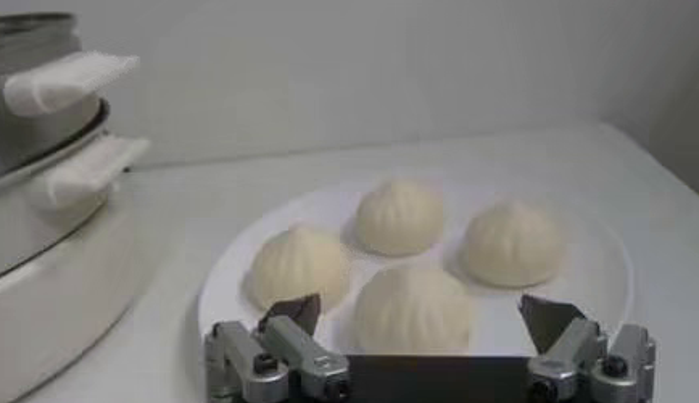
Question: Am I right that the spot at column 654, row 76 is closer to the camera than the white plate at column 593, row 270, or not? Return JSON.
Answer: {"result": false}

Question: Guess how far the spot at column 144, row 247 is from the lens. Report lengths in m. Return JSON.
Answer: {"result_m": 0.534}

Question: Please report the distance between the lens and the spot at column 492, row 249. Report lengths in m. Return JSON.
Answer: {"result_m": 0.386}

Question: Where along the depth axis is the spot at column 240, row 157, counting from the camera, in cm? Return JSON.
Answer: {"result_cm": 72.0}

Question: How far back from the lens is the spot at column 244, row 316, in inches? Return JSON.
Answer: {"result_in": 15.2}

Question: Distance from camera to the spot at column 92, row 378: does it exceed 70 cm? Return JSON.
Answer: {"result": false}

